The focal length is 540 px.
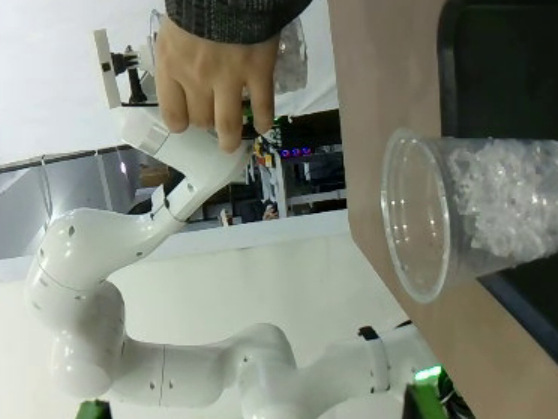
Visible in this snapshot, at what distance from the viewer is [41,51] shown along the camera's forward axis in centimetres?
217.9

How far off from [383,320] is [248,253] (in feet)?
1.97

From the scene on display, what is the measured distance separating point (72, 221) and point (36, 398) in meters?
1.64

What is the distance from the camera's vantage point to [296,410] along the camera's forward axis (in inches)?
32.13

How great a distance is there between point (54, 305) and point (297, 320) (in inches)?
52.04

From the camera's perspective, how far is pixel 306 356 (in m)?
2.01

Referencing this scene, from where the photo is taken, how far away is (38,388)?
77.16 inches

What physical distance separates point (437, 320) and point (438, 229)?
0.41m

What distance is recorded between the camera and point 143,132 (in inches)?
22.33

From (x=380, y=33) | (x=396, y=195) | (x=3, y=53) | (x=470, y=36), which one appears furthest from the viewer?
(x=3, y=53)

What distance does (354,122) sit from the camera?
2.864 feet

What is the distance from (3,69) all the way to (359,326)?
1.92 meters

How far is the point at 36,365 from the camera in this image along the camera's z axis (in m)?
1.93

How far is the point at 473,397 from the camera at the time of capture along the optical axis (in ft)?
1.81

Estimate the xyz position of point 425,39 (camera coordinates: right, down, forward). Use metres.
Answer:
(0.163, -0.186, 0.556)

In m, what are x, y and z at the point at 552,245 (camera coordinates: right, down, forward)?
(0.155, 0.018, 0.275)

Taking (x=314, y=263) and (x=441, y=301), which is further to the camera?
(x=314, y=263)

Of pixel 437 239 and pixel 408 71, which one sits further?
pixel 408 71

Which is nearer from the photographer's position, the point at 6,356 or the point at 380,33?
the point at 380,33

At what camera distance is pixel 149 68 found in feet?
1.64

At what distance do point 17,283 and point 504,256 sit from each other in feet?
6.32

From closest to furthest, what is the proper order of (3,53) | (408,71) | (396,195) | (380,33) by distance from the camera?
(396,195), (408,71), (380,33), (3,53)

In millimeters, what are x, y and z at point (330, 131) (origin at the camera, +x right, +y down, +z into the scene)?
(292, -435, 2961)
